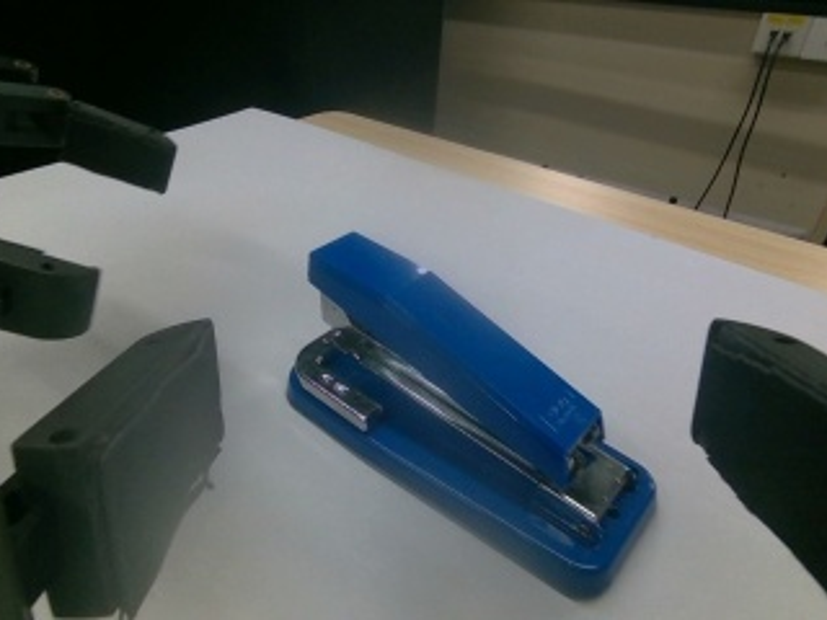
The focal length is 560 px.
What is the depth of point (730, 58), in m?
1.151
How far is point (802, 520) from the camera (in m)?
0.075
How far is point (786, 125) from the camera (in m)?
1.164
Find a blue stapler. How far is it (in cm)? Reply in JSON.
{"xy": [419, 383], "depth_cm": 19.0}
